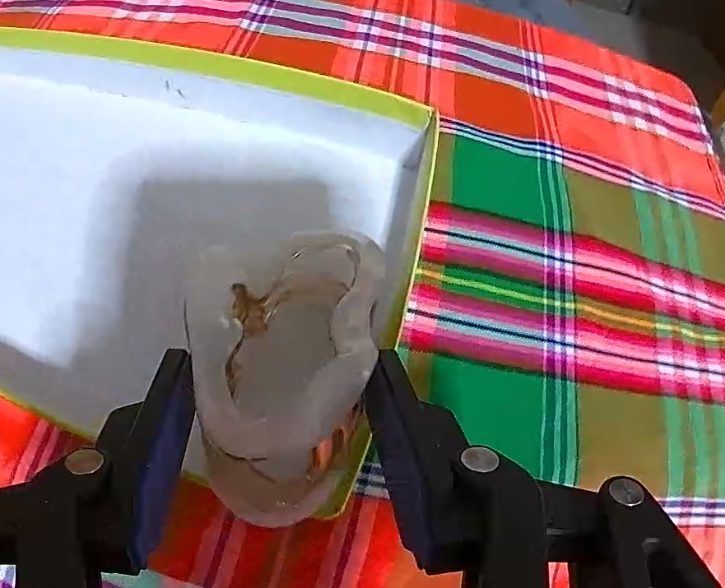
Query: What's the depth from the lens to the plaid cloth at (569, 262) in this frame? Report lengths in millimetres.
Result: 201
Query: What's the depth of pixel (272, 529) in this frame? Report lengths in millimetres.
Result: 139
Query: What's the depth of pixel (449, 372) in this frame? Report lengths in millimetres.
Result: 172
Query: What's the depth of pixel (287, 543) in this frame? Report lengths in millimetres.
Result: 138
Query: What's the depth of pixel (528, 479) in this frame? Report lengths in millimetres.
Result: 76
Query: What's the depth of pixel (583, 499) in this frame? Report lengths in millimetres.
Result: 77
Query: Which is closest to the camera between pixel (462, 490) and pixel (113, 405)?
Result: pixel (462, 490)
